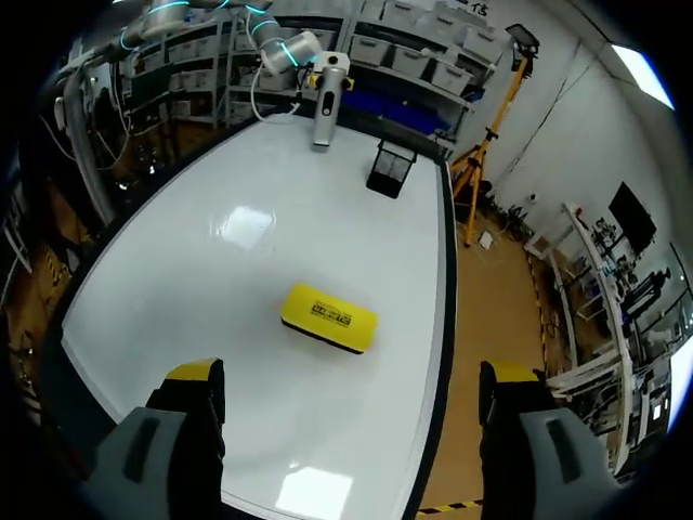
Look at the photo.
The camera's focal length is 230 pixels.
Query: I'd like the distance from the camera to point (267,85).
Result: 153.6 centimeters.
Query: I'd like the distance from the camera to the eraser seen at (329,316).
Result: 25.7 centimeters.
Query: I'd like the distance from the camera to point (290,402).
Result: 21.1 centimeters.
Query: I'd like the distance from the camera to point (344,124).
Result: 67.1 centimeters.
Query: I'd like the distance from the camera to point (292,376).
Result: 22.8 centimeters.
